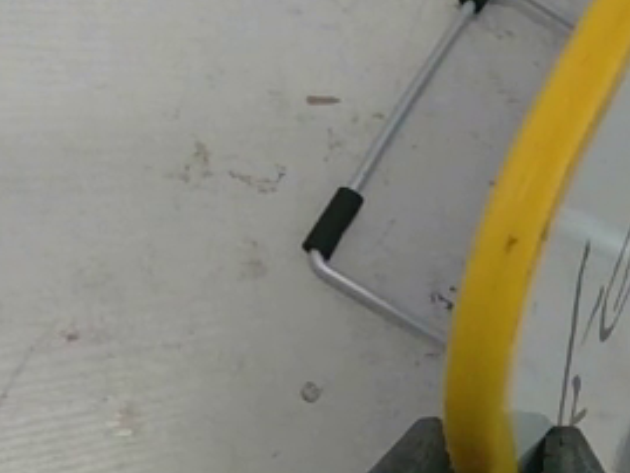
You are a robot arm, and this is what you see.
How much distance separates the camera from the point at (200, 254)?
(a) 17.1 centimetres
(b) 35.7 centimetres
b
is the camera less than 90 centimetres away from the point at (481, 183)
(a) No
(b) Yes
b
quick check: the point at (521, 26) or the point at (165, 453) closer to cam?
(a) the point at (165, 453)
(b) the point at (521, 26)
a
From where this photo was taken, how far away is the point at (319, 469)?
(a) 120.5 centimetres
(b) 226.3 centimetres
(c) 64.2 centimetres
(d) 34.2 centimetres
d
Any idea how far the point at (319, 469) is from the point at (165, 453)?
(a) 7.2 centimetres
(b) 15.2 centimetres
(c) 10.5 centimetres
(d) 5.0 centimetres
d
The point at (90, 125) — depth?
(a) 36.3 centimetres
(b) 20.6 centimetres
a
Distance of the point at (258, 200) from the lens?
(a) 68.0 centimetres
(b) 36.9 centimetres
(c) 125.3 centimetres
b
